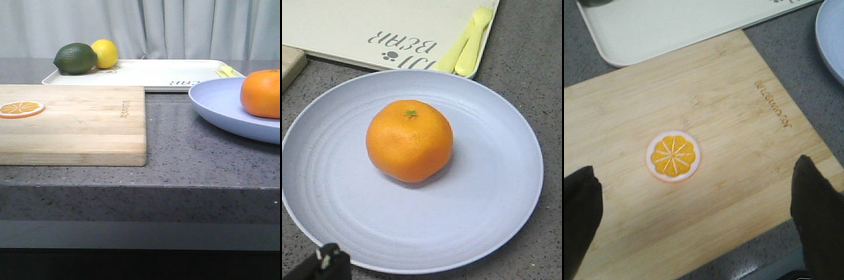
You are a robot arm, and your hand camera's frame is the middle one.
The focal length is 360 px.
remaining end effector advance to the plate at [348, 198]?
185 mm
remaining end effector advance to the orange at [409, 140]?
180 mm
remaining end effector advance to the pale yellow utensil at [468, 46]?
382 mm
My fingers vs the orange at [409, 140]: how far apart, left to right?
36 mm to the left
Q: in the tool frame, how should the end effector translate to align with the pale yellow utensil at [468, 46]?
19 mm to the right; 54 mm up
